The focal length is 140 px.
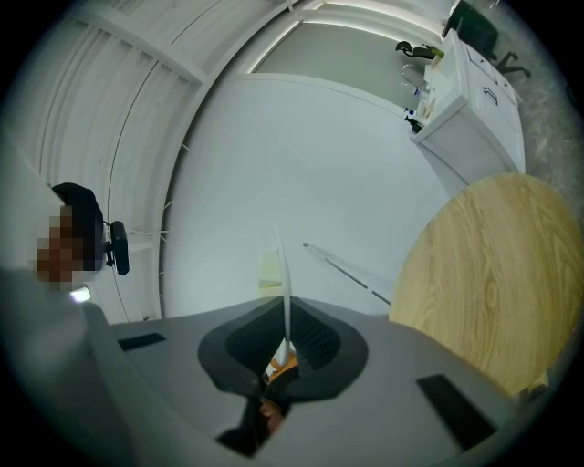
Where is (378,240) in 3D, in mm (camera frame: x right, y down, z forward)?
(569, 61, 829)

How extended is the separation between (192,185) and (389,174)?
1.707 m

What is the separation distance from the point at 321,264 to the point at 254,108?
4.569 ft

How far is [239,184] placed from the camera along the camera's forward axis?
3.409 ft

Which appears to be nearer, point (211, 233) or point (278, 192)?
point (278, 192)

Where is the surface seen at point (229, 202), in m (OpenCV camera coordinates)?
(-0.525, -0.235, 1.078)

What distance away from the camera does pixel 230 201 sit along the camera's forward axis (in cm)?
107.4

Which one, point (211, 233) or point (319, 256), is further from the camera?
point (211, 233)

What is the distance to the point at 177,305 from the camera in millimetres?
1493

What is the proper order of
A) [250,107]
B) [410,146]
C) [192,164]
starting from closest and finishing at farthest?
[410,146]
[250,107]
[192,164]

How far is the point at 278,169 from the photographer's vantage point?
946 mm

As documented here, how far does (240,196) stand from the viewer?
1046 mm

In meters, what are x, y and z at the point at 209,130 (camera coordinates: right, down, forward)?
(-0.829, -1.002, 1.073)

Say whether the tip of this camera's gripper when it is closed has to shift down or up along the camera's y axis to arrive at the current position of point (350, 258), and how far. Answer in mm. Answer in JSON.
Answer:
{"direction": "down", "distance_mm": 134}

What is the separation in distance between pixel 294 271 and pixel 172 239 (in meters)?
1.514

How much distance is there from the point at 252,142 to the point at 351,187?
83.8 centimetres

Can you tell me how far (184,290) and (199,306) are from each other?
285 millimetres

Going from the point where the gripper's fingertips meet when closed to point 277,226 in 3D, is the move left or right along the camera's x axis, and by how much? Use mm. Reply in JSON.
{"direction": "left", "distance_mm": 99}

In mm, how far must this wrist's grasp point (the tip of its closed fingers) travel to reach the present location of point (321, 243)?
843

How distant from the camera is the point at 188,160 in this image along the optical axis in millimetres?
1172

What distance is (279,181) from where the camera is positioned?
954mm

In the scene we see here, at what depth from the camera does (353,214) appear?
85.6cm

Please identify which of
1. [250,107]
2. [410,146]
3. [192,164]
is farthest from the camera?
[192,164]

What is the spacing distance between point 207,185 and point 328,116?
1.168 meters

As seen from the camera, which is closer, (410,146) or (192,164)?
(410,146)

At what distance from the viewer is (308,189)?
0.910m

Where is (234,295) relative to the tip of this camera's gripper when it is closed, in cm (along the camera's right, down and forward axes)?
(-53.1, 54.6, 106.0)
